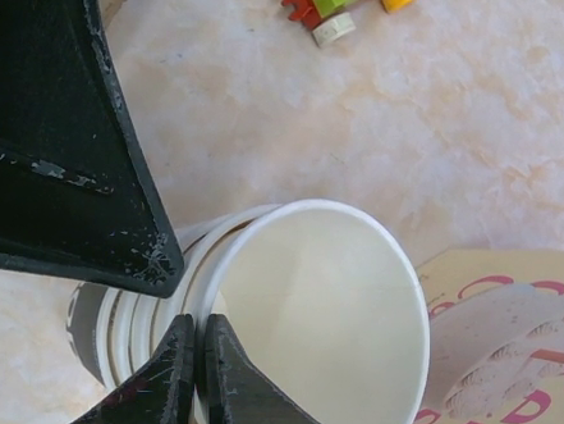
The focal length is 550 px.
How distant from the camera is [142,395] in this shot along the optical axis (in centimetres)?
8.6

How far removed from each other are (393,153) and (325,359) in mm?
247

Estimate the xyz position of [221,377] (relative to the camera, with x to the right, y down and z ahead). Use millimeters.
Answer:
(-11, 30, 97)

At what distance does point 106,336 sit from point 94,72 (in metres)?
0.120

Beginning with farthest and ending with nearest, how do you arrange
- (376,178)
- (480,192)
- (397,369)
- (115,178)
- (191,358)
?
(480,192) > (376,178) > (397,369) > (115,178) > (191,358)

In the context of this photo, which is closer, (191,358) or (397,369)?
(191,358)

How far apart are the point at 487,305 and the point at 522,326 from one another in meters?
0.040

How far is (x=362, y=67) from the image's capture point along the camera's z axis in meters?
0.417

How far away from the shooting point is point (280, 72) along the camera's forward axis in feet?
1.276

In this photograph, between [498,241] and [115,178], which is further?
[498,241]

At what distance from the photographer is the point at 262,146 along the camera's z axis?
37.8cm

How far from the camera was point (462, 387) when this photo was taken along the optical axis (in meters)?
0.251

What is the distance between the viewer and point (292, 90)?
391 mm

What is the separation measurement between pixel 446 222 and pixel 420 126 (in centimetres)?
7.5

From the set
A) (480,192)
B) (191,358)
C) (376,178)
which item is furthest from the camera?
(480,192)

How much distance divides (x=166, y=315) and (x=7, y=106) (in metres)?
0.080

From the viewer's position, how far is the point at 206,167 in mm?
361

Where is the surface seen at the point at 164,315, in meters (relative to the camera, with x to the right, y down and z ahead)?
(-0.037, 0.032, 0.169)

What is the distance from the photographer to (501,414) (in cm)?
22.1

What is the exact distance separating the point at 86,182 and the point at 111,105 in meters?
0.019

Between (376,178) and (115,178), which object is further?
(376,178)

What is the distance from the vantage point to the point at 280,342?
0.214m

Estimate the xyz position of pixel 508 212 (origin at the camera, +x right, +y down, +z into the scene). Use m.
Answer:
(0.178, 0.001, 0.463)
